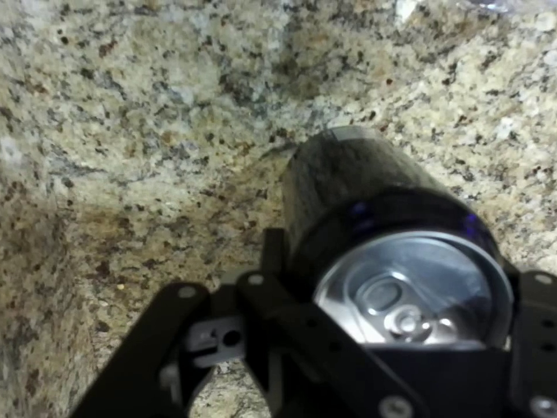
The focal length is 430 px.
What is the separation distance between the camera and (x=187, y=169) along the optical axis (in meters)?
0.246

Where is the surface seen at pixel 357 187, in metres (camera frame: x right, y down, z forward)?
(0.024, -0.007, 0.130)

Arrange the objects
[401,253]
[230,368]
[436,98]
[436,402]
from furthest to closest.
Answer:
[230,368], [436,98], [401,253], [436,402]

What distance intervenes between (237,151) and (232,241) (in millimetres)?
56

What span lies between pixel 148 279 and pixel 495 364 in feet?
0.720

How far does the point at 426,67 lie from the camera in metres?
0.233

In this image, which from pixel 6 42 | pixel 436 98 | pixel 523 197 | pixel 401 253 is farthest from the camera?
pixel 523 197

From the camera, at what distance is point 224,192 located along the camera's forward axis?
25.1 cm

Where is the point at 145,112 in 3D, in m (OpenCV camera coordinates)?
(-0.072, -0.053, 0.235)

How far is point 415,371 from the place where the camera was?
88 mm

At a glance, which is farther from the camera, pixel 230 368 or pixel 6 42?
pixel 230 368

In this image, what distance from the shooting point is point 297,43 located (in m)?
0.226

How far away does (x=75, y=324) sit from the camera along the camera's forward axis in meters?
0.259

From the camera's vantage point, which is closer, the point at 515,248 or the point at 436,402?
the point at 436,402

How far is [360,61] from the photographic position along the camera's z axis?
231mm

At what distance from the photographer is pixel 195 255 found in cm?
26.4

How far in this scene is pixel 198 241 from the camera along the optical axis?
0.261 meters

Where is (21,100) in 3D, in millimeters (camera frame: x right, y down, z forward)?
(-131, -55, 222)

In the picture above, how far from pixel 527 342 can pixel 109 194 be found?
0.223 m

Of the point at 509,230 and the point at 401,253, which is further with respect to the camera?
the point at 509,230

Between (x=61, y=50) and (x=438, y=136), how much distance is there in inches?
8.26

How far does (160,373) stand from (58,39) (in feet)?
0.658

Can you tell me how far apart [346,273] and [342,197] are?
1.01 inches
